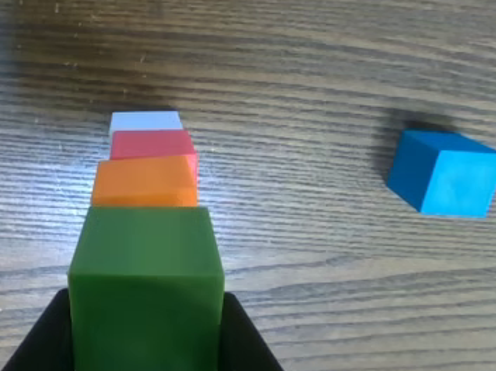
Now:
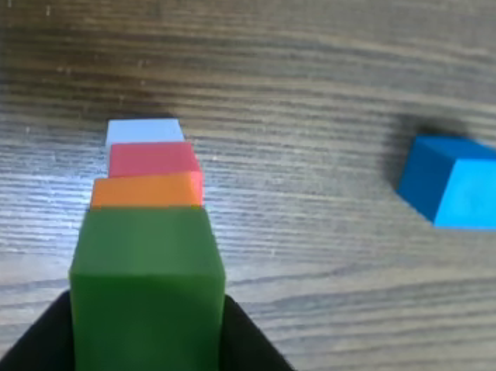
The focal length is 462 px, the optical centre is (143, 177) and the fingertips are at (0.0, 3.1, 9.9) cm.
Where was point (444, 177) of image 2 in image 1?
[430, 169]
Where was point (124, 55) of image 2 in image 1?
[127, 50]
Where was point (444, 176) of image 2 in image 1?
[430, 168]
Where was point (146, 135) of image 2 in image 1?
[148, 126]
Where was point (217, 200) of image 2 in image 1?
[214, 190]
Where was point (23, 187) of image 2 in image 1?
[31, 176]
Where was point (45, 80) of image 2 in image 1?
[53, 74]
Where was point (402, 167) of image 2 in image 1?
[391, 160]
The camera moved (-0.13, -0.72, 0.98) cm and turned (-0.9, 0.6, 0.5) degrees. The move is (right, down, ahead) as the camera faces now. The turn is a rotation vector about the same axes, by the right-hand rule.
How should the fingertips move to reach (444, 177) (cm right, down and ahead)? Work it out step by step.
Same point in image 1: (430, 169)
Lens distortion: small
With the camera's turn undone = (430, 169) rotated by (0.9, -0.6, -0.5) degrees = (423, 159)
Shift in x = 423 − 444 = -21 px
Pixels from centre = 423 − 143 = 280 px
Depth = (focal length × move right − pixels from centre × move ahead) ÷ shift = (462 × (-0.13) − 280 × 0.98) ÷ (-21) = (-60.06 − 274.4) ÷ (-21) = -334.46 ÷ (-21) = 15.9 cm
Right of the camera = (x − centre x) × depth ÷ focal length = (444 − 143) × 15.9 ÷ 462 = 10.4 cm
Down from the camera = (y − centre y) × depth ÷ focal length = (177 − 177) × 15.9 ÷ 462 = 0.0 cm
From the fingertips = (right, down, depth) − fingertips = (10.4, 0.0, 15.9) − (0.0, 3.1, 9.9) = (10.4, -3.1, 6.0) cm
Between the fingers? no
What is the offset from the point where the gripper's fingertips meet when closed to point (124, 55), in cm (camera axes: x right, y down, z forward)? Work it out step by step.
Same point in image 1: (127, 50)
Lens distortion: small
With the camera's turn undone = (127, 50) rotated by (0.9, -0.6, -0.5) degrees = (121, 42)
Shift in y = 42 − 55 = -13 px
Pixels from centre = 42 − 177 = -135 px
Depth = (focal length × move down − pixels from centre × move ahead) ÷ shift = (462 × (-0.72) − (-135) × 0.98) ÷ (-13) = (-332.64 − (-132.3)) ÷ (-13) = -200.34 ÷ (-13) = 15.4 cm
Right of the camera = (x − centre x) × depth ÷ focal length = (124 − 143) × 15.4 ÷ 462 = -0.6 cm
Down from the camera = (y − centre y) × depth ÷ focal length = (55 − 177) × 15.4 ÷ 462 = -4.1 cm
From the fingertips = (right, down, depth) − fingertips = (-0.6, -4.1, 15.4) − (0.0, 3.1, 9.9) = (-0.6, -7.2, 5.5) cm
Between the fingers? no
